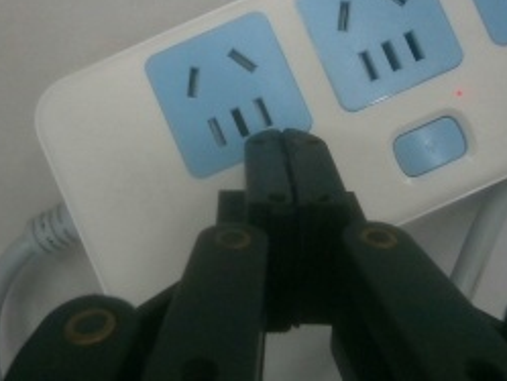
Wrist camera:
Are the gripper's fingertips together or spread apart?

Together, nearly touching

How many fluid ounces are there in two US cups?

Two US cups contain 16 US fluid ounces.

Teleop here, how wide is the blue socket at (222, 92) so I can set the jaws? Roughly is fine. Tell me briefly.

Width-wise, the blue socket at (222, 92) comes in at 3cm.

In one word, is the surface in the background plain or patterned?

Plain

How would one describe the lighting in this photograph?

Dim and muted

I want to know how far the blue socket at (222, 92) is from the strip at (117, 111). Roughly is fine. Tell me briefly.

The blue socket at (222, 92) and the strip at (117, 111) sit about 3cm from each other.

